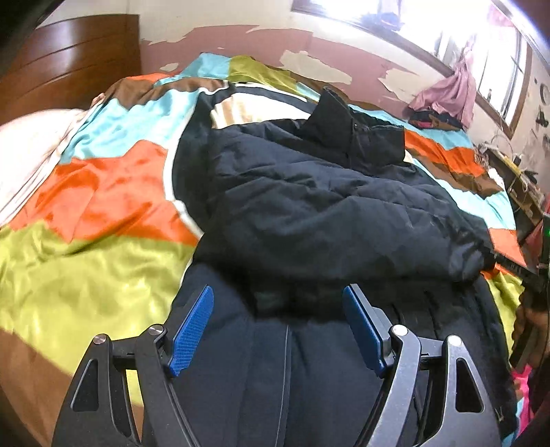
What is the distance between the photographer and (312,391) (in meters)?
0.11

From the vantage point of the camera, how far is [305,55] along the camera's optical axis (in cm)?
76.8

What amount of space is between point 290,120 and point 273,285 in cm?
30.1

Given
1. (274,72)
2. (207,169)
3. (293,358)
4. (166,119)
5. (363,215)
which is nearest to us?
(293,358)

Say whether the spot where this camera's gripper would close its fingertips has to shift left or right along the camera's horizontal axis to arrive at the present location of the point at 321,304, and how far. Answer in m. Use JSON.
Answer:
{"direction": "right", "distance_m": 0.039}

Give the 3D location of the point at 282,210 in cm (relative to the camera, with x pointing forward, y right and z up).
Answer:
(20.3, 0.6, 2.0)

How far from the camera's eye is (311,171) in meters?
0.25

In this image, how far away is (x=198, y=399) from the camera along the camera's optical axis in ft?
0.30

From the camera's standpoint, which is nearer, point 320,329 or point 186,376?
point 186,376

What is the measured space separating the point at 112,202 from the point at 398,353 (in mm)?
314

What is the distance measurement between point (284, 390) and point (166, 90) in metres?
0.58

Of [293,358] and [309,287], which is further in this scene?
[309,287]

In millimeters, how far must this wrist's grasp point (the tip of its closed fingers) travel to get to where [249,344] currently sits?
51

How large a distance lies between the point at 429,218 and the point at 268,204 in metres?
0.20

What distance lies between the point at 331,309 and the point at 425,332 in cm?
10.7

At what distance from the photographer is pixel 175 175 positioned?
283mm

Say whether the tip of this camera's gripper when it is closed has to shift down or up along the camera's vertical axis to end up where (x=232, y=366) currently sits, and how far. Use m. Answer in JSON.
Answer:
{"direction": "down", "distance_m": 0.055}

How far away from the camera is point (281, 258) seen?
18.3 centimetres

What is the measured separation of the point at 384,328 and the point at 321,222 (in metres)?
0.14

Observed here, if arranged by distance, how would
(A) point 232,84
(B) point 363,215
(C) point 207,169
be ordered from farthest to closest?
(A) point 232,84 > (C) point 207,169 > (B) point 363,215

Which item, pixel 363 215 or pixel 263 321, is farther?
pixel 363 215

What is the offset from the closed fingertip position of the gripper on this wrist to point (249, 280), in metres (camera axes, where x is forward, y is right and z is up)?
(0.053, -0.023, -0.009)

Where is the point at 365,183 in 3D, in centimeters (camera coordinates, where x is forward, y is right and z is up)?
(23.7, 11.0, 5.8)

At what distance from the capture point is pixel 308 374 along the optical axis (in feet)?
0.41

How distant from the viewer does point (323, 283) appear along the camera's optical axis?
6.86 inches

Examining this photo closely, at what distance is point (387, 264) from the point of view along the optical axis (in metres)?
0.17

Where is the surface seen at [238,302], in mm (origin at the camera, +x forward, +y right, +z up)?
(165, -31, -58)
